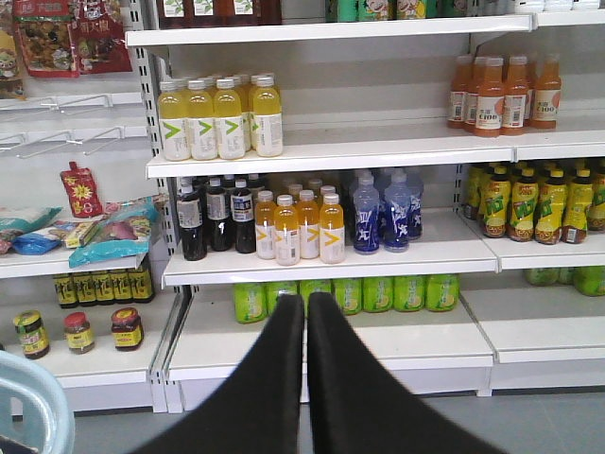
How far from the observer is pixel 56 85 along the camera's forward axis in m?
1.378

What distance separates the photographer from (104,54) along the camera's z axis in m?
1.342

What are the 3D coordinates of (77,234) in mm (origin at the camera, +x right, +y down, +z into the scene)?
(-631, 62, 1336)

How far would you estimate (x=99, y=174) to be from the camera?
1499 millimetres

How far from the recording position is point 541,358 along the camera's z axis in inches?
50.66

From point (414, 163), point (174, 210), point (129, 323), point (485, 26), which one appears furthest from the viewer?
point (174, 210)

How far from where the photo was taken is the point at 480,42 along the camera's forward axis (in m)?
1.341

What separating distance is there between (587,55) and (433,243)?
2.358ft

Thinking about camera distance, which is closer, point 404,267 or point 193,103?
point 193,103

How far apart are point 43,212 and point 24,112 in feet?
0.999

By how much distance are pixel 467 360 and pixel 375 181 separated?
555mm

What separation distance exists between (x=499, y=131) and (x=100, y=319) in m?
1.320

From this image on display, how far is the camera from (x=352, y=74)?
1388 millimetres

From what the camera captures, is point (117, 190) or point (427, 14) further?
point (117, 190)

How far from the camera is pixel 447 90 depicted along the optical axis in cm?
141.8

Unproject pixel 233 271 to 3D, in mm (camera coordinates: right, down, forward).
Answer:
(-183, 162, 1265)

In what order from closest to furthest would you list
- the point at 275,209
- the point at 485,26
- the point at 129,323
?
1. the point at 485,26
2. the point at 275,209
3. the point at 129,323

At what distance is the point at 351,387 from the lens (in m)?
0.075

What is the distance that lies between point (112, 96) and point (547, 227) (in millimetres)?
1300

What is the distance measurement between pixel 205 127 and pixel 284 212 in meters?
0.293

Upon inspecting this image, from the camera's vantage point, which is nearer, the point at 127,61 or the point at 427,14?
the point at 427,14

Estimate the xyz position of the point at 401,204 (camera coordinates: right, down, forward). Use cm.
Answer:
(27.5, -2.0, 127.6)

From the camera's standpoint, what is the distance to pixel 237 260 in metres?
1.313
